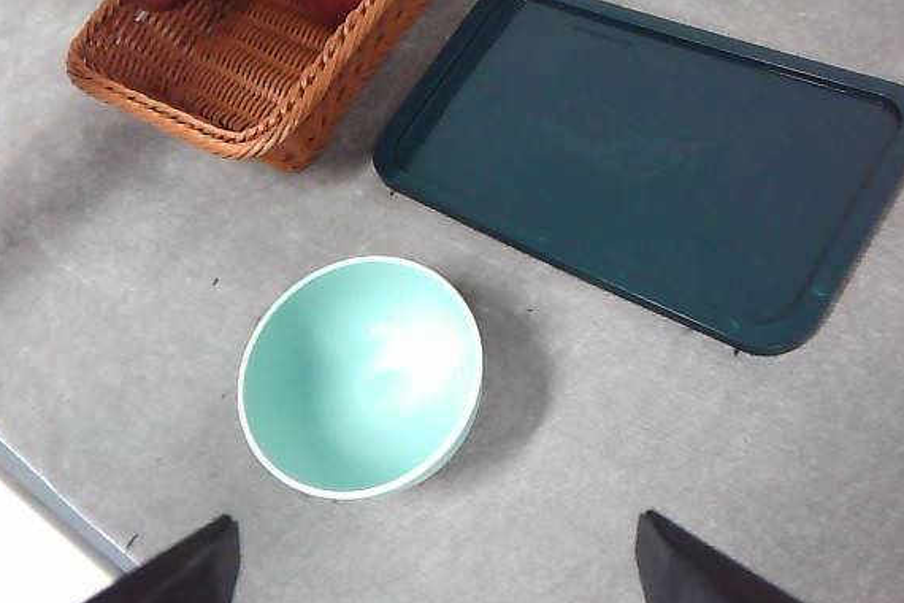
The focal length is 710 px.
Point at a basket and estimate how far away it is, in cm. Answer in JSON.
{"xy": [245, 57], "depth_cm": 49.5}
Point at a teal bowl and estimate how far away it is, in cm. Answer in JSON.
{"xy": [362, 375], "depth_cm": 38.6}
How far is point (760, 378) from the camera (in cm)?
33.7
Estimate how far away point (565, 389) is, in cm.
36.0
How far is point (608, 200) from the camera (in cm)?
38.8
